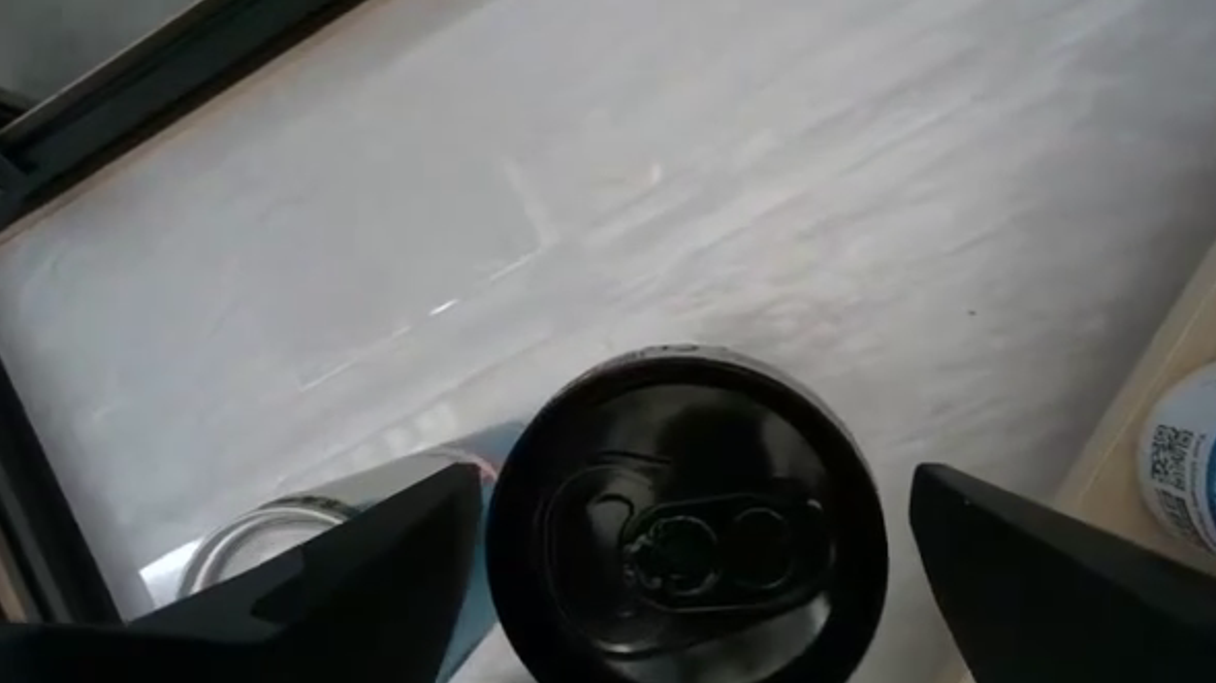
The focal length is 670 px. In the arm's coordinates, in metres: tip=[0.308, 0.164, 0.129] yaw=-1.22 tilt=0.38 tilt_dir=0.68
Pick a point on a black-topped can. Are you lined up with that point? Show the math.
Black-topped can: pixel (682, 543)
Going straight down, the gripper lands at: (691, 490)
Gap right in the image ≈ 0.000 m
Gap up in the image ≈ -0.004 m
Image right, in the arm's axes = (cos(yaw), sin(yaw)) = (cos(-1.22), sin(-1.22)) = (0.344, -0.939)
Image up, in the arm's axes = (-sin(yaw), cos(yaw)) = (0.939, 0.344)
Move = gap right * image right + gap up * image up = 0.000 * (0.344, -0.939) + (-0.004) * (0.939, 0.344) = (-0.004, -0.001) m
Target = tip + move = (0.308, 0.164) + (-0.004, -0.001) = (0.304, 0.163) m
Distance to move = sqrt((-0.004)^2 + (-0.001)^2) = 0.004 m
Lined up (within 0.02 m)? 0.004 < 0.02, so yes
